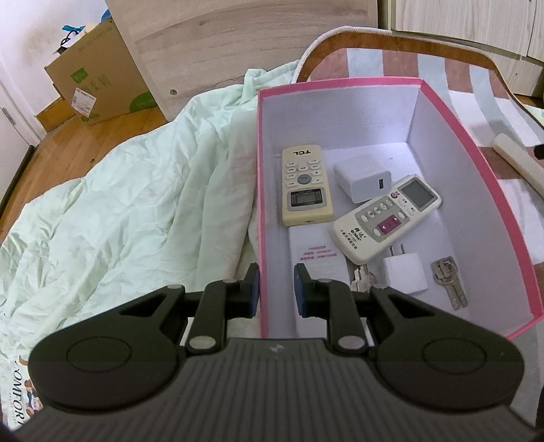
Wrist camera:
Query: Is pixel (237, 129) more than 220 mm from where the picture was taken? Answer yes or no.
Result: yes
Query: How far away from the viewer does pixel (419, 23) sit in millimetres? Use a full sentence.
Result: The depth of pixel (419, 23) is 279 mm.
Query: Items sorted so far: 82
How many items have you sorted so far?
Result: 82 items
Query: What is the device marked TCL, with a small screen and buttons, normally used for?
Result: It is a remote control, used to operate an appliance from a distance.
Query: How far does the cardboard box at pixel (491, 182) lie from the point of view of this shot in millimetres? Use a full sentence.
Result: Relative to the camera, the cardboard box at pixel (491, 182) sits at a depth of 158 mm.
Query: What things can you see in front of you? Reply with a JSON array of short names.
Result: ["pink-edged bin", "remote controls", "white power adapters", "keys", "pale green bedding", "cardboard box", "striped fabric", "black gripper"]
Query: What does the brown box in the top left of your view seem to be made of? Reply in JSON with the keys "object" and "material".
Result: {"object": "brown box", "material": "cardboard"}
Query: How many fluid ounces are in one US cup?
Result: 8 fluid ounces
